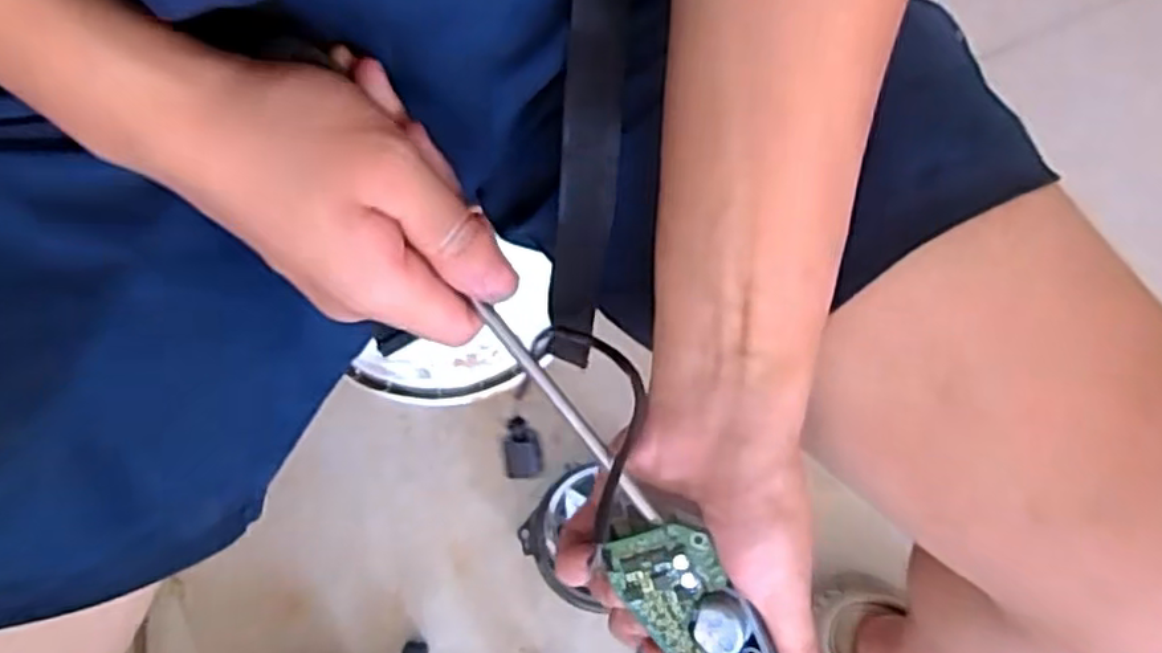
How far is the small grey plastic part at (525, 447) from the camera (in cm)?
45.7
